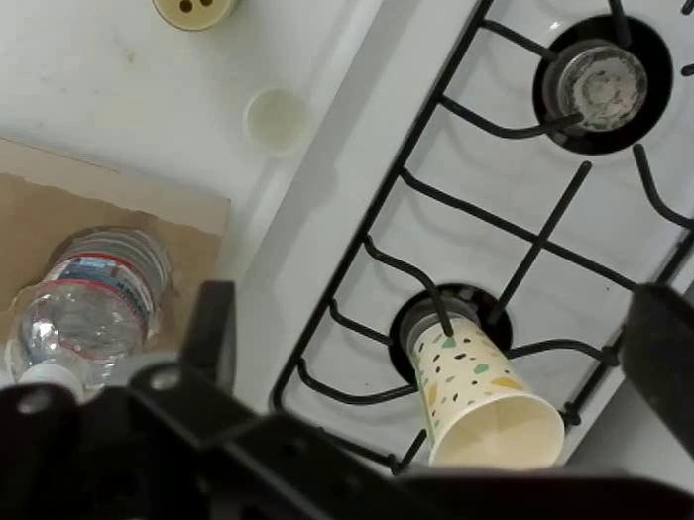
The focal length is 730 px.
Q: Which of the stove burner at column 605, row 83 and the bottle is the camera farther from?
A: stove burner
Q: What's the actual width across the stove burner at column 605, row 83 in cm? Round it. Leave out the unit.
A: 10
